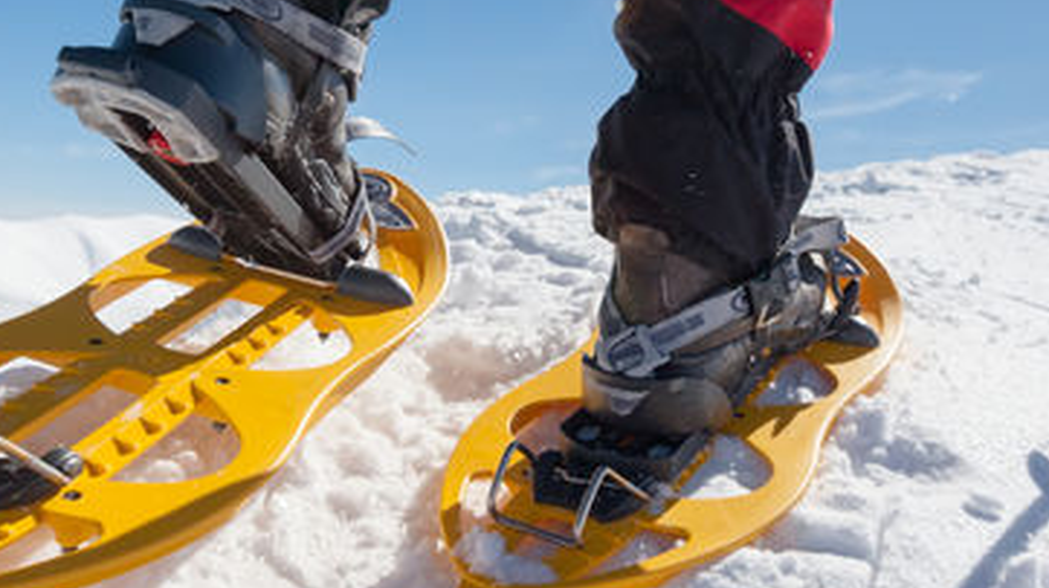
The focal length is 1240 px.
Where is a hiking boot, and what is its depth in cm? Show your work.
Position in the image: (236, 114)
Endpoints: (126, 1), (366, 247)
Span in pixels = sqrt((366 - 126)^2 + (247 - 1)^2) = 344 px
Real span ≈ 21.9 cm
Distance from the camera = focal length * real span / span in pixels = 1240 * 21.9 / 344 = 78.9 cm
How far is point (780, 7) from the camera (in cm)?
78.5
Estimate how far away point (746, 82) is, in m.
0.79
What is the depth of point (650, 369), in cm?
83.2
